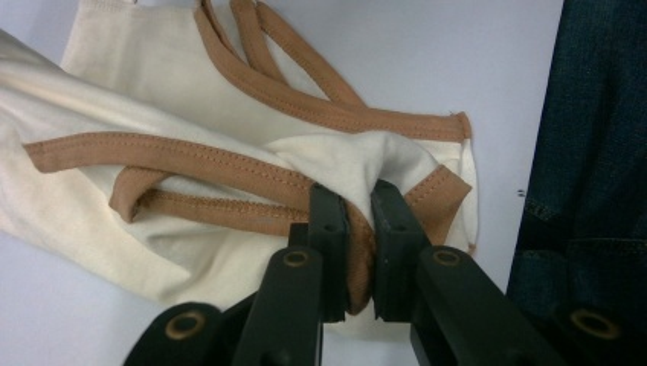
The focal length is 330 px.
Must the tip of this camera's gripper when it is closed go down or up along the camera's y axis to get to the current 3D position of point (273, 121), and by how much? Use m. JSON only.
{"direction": "up", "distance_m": 0.038}

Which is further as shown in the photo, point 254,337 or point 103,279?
point 103,279

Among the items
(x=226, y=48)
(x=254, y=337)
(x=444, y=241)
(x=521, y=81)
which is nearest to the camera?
(x=254, y=337)

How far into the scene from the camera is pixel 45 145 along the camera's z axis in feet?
0.433

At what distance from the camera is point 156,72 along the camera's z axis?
18.3 cm

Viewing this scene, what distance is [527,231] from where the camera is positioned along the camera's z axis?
0.253 m

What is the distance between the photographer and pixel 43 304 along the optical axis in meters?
0.167

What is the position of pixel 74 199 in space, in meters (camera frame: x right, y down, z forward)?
(-0.119, 0.007, 0.157)

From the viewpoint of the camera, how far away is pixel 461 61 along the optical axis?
0.492 ft

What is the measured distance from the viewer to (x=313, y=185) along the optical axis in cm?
10.6

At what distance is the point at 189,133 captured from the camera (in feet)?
0.407

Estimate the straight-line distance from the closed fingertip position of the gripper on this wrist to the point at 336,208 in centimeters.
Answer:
2.6

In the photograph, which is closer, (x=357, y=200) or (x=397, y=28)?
(x=357, y=200)

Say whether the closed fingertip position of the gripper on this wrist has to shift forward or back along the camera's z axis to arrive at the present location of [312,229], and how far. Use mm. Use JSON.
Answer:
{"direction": "back", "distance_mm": 36}

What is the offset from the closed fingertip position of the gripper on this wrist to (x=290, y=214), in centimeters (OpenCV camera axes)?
(-2.1, 0.3, 0.4)

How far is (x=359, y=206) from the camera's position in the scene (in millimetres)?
93

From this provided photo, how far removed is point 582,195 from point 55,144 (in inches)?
11.35

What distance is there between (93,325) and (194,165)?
109 mm

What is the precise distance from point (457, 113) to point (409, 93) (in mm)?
23

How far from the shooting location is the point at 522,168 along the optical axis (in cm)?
13.6

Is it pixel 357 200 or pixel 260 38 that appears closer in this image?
pixel 357 200

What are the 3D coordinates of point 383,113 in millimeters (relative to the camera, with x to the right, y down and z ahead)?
(27, -31, 147)

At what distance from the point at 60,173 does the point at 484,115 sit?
201mm

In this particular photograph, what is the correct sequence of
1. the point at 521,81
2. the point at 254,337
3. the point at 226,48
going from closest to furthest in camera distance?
the point at 254,337 < the point at 521,81 < the point at 226,48

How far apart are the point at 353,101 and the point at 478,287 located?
110 millimetres

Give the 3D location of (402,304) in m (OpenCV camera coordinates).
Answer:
(0.019, 0.029, 0.079)

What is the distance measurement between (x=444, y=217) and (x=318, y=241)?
54 mm
